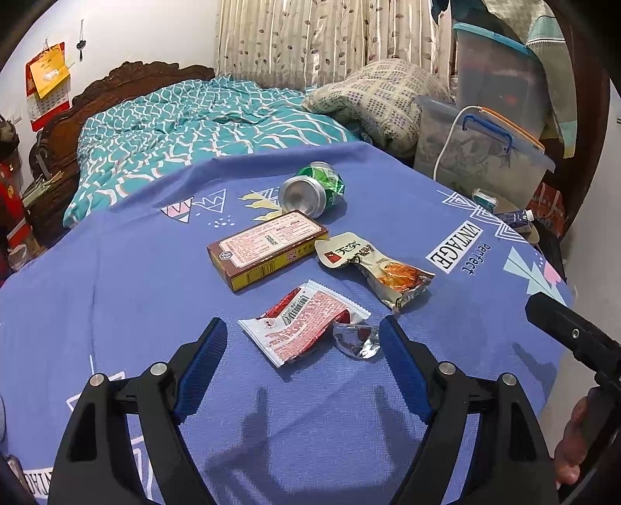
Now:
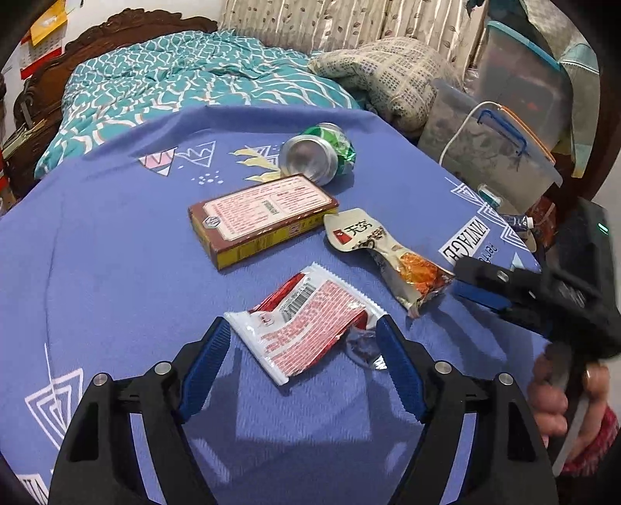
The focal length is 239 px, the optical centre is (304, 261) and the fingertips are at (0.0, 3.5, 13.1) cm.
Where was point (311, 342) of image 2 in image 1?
[304, 337]
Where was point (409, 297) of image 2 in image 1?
[391, 299]
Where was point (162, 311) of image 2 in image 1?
[189, 325]
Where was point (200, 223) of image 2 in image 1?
[216, 257]
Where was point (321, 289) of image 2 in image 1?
[313, 298]
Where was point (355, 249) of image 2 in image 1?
[344, 266]
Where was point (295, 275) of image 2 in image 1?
[293, 290]
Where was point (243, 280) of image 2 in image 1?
[253, 298]
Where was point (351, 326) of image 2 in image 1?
[334, 321]
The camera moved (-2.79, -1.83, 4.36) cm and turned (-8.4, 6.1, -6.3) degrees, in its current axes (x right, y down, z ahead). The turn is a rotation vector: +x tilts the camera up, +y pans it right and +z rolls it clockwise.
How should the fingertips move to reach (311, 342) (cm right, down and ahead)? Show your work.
In image 1: (304, 337)
Lens distortion: small
Corrected for the turn = (304, 337) rotated by (8.4, -6.1, 6.3) degrees = (273, 299)
Shift in y = 299 - 342 = -43 px
Pixels from centre = 299 - 261 = 38 px
Depth = (focal length * move down - pixels from centre * move ahead) / shift = (239 * (-1.83) - 38 * 4.36) / (-43) = (-437.37 - 165.68) / (-43) = -603.05 / (-43) = 14.0 cm
Right of the camera ~ 0.4 cm
Down from the camera ~ 5.0 cm
From the fingertips = (right, down, depth) - fingertips = (0.4, 5.0, 14.0) - (0.0, 3.5, 13.1) = (0.4, 1.5, 0.9) cm
Between the fingers? maybe
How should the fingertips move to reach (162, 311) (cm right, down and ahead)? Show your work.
In image 1: (189, 325)
Lens distortion: significant, but it mostly cancels in the depth
Corrected for the turn = (189, 325) rotated by (8.4, -6.1, 6.3) degrees = (154, 277)
Shift in y = 277 - 311 = -34 px
Pixels from centre = 277 - 261 = 16 px
Depth = (focal length * move down - pixels from centre * move ahead) / shift = (239 * (-1.83) - 16 * 4.36) / (-34) = (-437.37 - 69.76) / (-34) = -507.13 / (-34) = 14.9 cm
Right of the camera ~ -10.4 cm
Down from the camera ~ 3.7 cm
From the fingertips = (right, down, depth) - fingertips = (-10.4, 3.7, 14.9) - (0.0, 3.5, 13.1) = (-10.4, 0.2, 1.8) cm
Between the fingers? no
